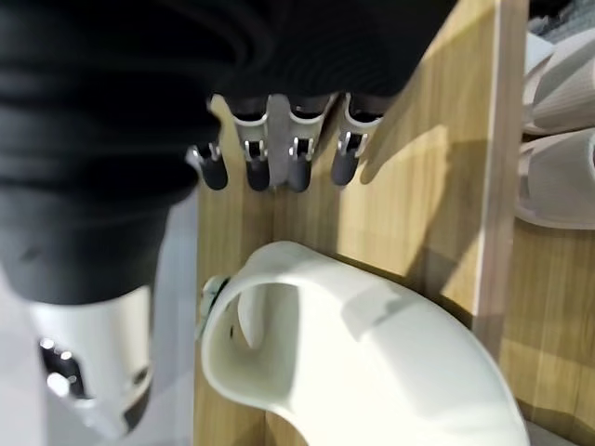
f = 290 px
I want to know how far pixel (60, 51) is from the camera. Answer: 4.0 centimetres.
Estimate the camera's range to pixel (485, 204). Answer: 10.5 centimetres.
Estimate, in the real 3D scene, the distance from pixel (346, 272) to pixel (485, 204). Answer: 5.8 centimetres.
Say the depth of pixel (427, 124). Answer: 12.5 centimetres.
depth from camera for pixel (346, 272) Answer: 13.0 centimetres.
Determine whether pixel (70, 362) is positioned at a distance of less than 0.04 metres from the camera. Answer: No.
